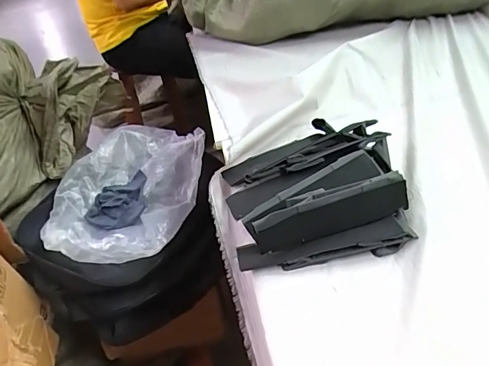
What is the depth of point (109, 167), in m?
0.905
